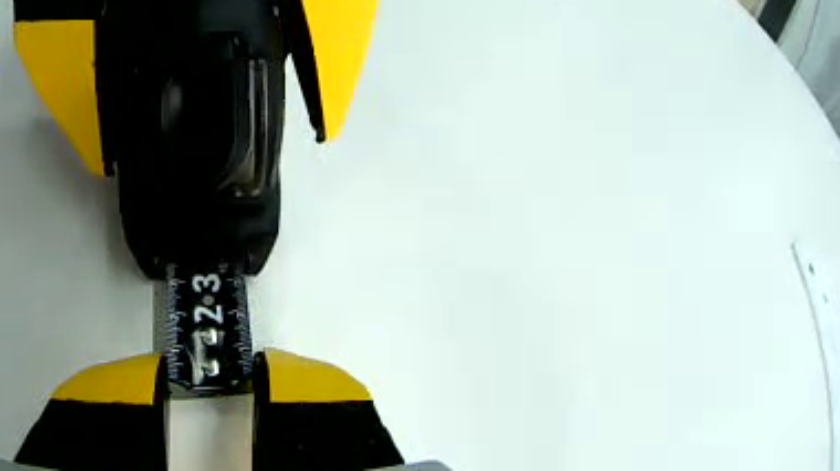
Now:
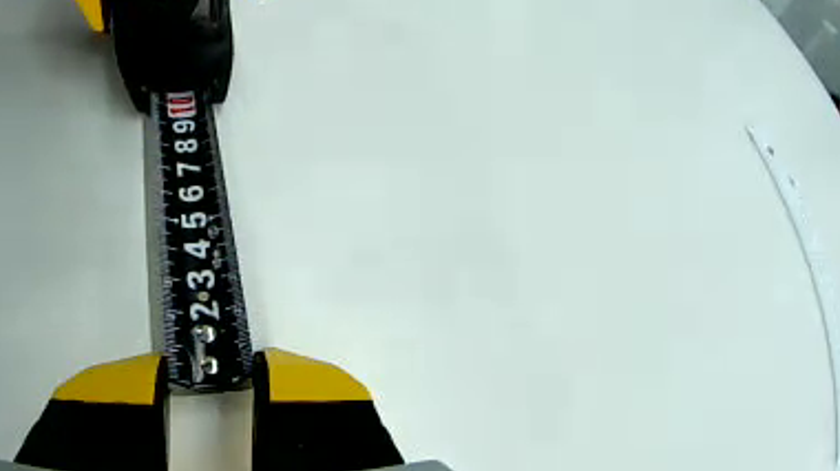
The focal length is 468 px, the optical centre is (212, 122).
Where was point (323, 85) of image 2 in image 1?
[379, 243]
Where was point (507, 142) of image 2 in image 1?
[574, 313]
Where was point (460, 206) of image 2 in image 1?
[517, 403]
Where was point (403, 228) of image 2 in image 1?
[452, 436]
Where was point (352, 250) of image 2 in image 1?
out of view
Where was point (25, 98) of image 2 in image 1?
[10, 227]
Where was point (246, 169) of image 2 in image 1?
hidden
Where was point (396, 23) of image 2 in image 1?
[465, 149]
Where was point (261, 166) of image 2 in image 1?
hidden
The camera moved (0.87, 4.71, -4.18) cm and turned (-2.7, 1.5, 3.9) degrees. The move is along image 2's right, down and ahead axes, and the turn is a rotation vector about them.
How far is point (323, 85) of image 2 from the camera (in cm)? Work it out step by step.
Match in image 1: (379, 243)
Lens distortion: too large to triangulate
Depth: about 19.7 cm
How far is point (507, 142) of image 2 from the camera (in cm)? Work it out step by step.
Match in image 1: (574, 313)
Lens distortion: too large to triangulate
Depth: about 17.3 cm
